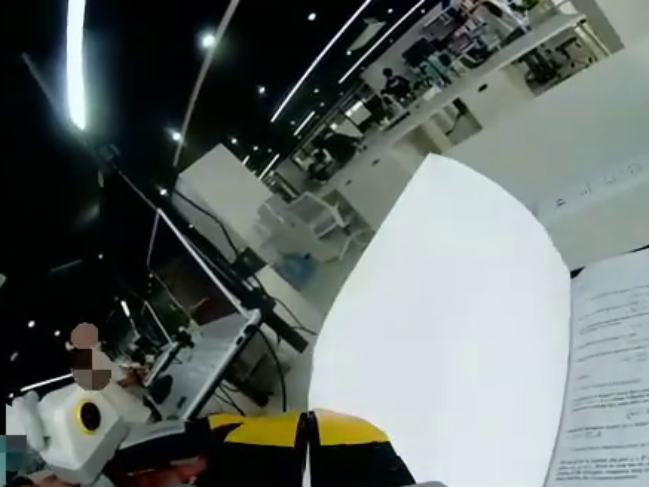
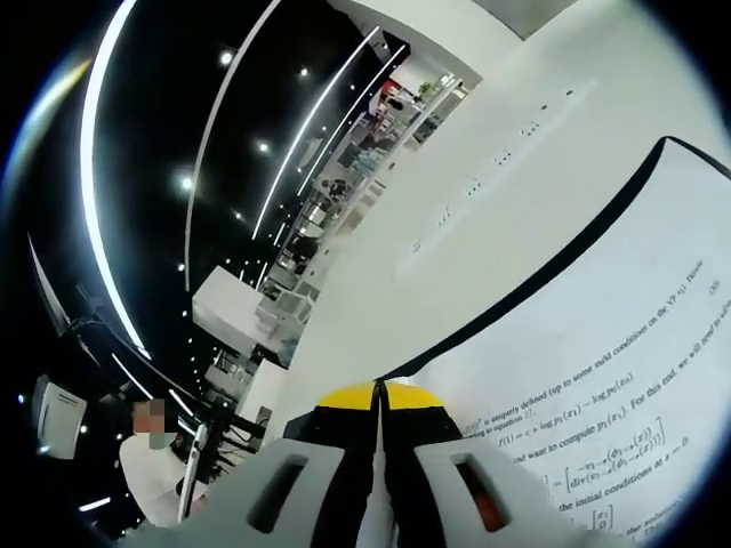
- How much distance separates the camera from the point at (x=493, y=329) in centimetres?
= 8
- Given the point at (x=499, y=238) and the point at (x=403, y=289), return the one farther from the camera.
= point at (x=403, y=289)
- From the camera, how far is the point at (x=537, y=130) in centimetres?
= 13
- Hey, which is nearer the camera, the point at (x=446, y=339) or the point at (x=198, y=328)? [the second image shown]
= point at (x=446, y=339)
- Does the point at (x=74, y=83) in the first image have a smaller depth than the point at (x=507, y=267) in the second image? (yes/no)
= no
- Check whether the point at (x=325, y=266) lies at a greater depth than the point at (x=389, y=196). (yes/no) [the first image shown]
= yes
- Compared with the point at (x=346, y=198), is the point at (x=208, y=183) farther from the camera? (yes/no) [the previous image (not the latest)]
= yes
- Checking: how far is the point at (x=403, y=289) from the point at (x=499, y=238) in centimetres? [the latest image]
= 10
